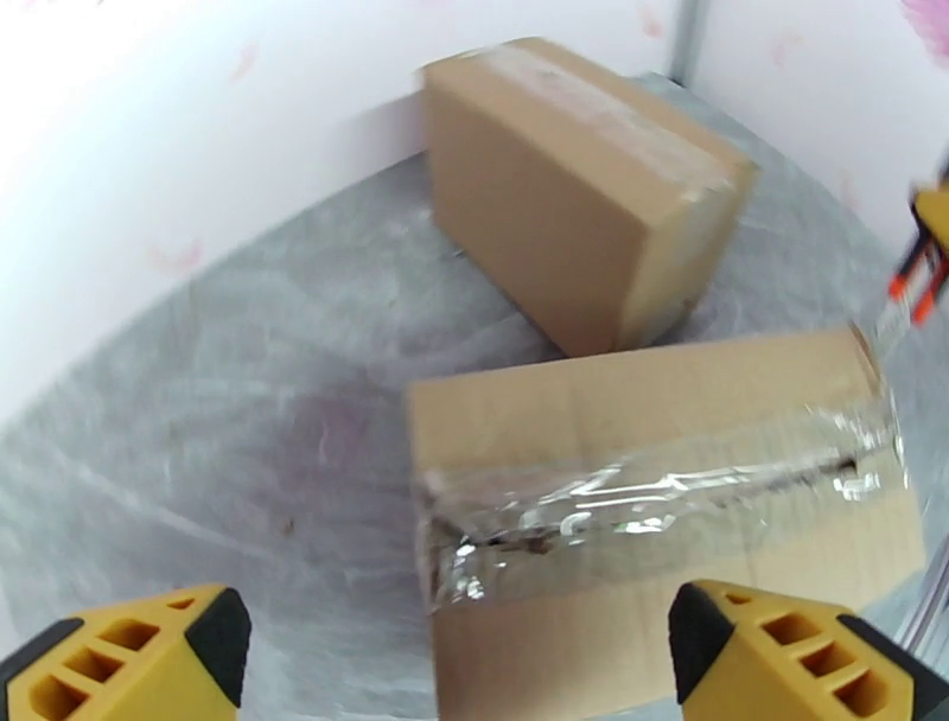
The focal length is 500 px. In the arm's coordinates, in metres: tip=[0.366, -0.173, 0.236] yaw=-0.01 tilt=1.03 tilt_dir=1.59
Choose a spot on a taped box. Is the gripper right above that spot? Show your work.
Taped box: pixel (585, 486)
Where the gripper would land: (479, 627)
Error right in the image: about 0.038 m
Error up in the image: about 0.046 m
Image right, in the arm's axes = (cos(yaw), sin(yaw)) = (cos(-0.01), sin(-0.01)) = (1.000, -0.010)
Image up, in the arm's axes = (-sin(yaw), cos(yaw)) = (0.010, 1.000)
Move = error right * image right + error up * image up = 0.038 * (1.000, -0.010) + 0.046 * (0.010, 1.000) = (0.038, 0.046) m
New position = tip + move = (0.366, -0.173) + (0.038, 0.046) = (0.404, -0.127) m
Length of the move = sqrt(0.038^2 + 0.046^2) = 0.060 m
Lined up (within 0.02 m)? 0.060 >= 0.02, so no
